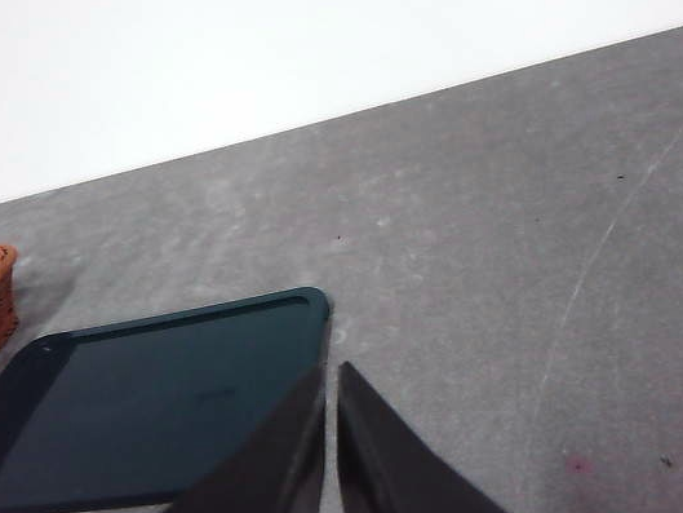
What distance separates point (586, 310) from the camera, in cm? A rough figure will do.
35 centimeters
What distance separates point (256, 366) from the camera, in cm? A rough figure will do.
39 centimeters
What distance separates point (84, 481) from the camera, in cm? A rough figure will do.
35 centimeters
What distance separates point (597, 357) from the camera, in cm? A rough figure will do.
32 centimeters
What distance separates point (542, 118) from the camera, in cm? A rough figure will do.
57 centimeters
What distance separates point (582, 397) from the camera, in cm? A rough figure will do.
30 centimeters
